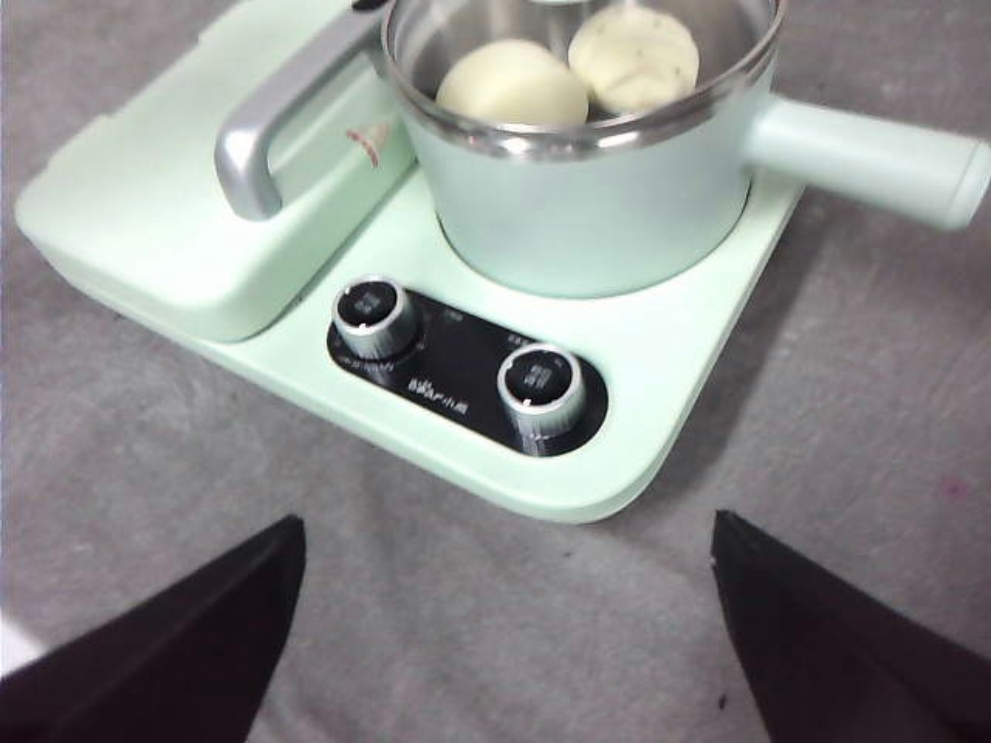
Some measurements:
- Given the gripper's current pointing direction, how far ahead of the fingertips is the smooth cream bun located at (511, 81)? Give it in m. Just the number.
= 0.206
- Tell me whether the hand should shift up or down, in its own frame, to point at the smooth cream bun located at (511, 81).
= up
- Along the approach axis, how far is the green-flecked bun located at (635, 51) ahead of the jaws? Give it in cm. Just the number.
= 22.0
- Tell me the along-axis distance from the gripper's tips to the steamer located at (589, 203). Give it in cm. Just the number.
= 16.1
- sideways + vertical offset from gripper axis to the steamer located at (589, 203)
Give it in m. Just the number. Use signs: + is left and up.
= [-0.030, 0.036]
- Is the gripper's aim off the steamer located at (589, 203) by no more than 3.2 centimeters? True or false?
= False
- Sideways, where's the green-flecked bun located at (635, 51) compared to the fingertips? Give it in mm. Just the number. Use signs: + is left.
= -53
